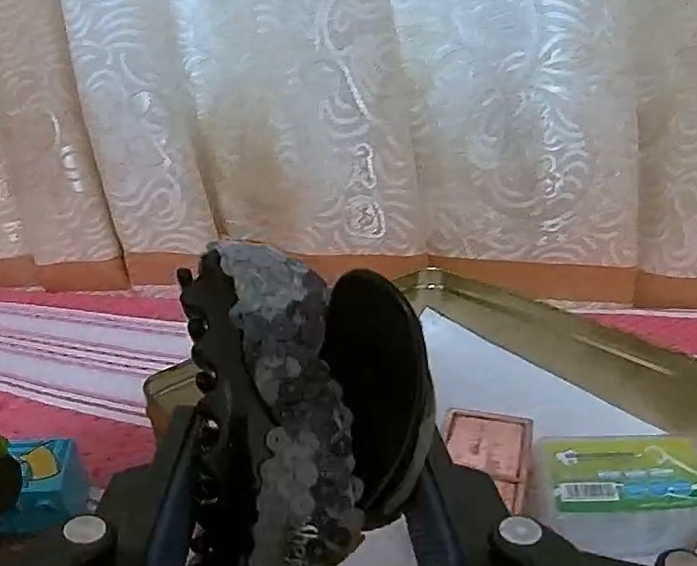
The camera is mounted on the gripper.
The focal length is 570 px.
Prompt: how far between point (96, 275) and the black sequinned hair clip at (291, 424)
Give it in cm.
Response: About 40.8 cm.

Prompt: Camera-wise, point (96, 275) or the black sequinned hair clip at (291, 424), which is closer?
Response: The black sequinned hair clip at (291, 424).

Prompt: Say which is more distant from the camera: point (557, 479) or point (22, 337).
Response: Point (22, 337).

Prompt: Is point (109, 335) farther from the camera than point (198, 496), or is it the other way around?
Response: Point (109, 335).

